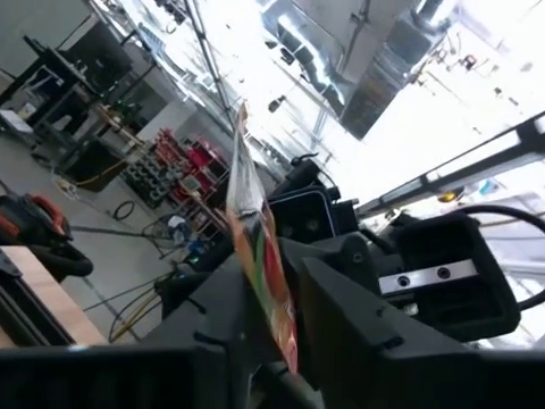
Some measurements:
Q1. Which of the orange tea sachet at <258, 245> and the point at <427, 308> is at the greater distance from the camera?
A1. the point at <427, 308>

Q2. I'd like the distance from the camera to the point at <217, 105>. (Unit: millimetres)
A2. 4980 millimetres

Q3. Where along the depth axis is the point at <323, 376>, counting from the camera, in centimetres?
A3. 9 centimetres

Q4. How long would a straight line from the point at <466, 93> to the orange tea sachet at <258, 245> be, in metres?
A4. 3.34 metres

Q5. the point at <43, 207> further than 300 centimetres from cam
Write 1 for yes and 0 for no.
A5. 0

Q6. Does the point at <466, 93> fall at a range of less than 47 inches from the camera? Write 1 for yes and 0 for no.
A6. 0

